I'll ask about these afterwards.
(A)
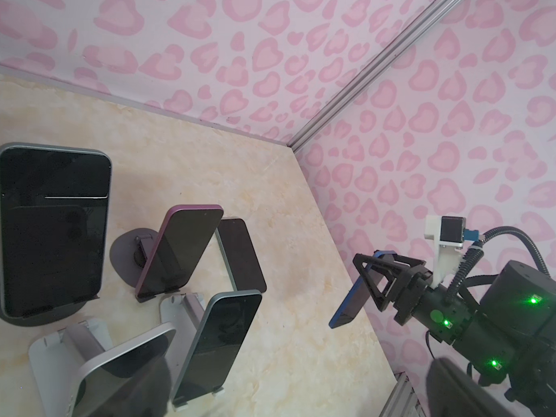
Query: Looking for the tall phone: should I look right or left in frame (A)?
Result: left
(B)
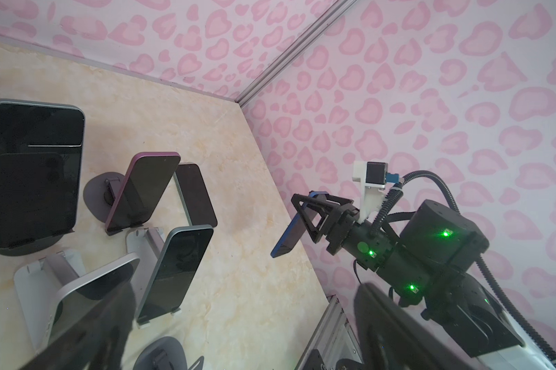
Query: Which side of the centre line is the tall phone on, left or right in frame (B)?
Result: left
